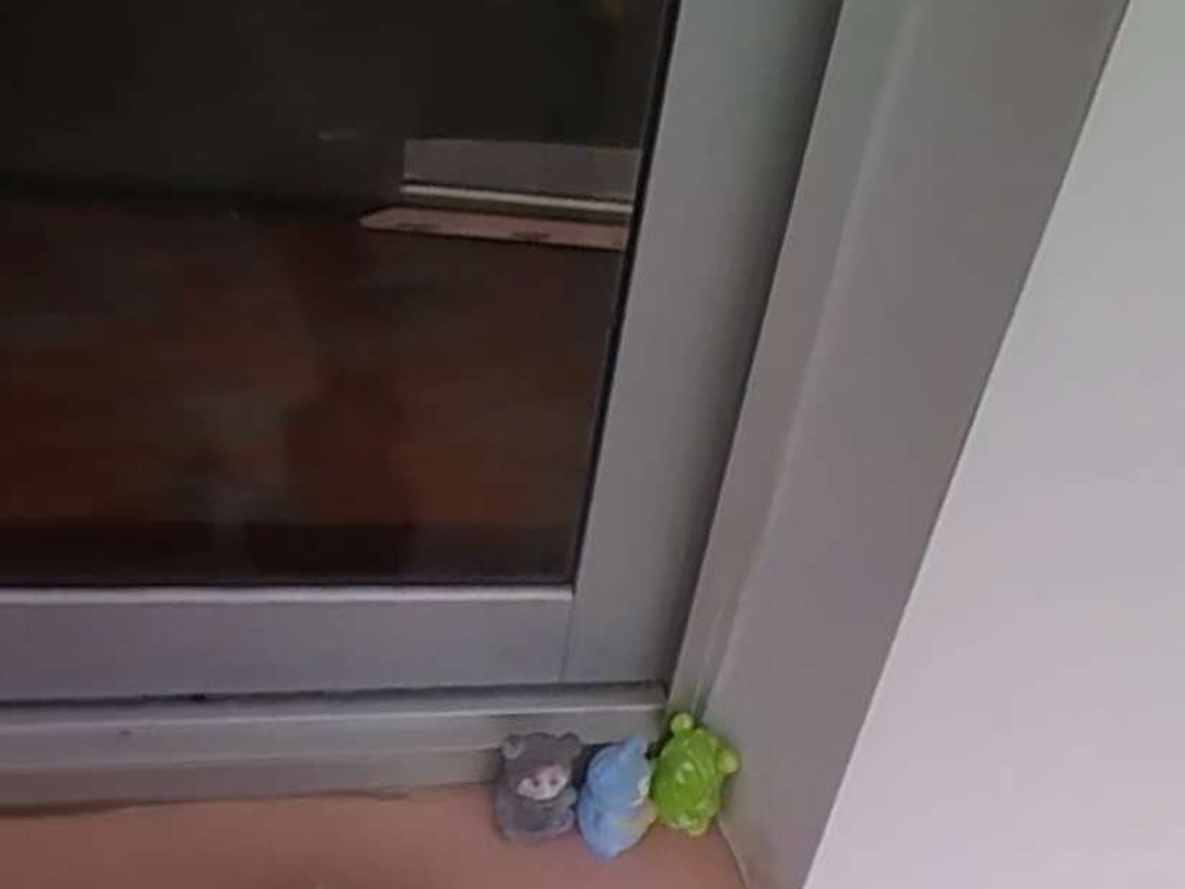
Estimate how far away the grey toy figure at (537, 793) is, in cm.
50.4
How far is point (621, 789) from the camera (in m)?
0.49
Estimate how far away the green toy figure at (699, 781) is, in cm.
52.1
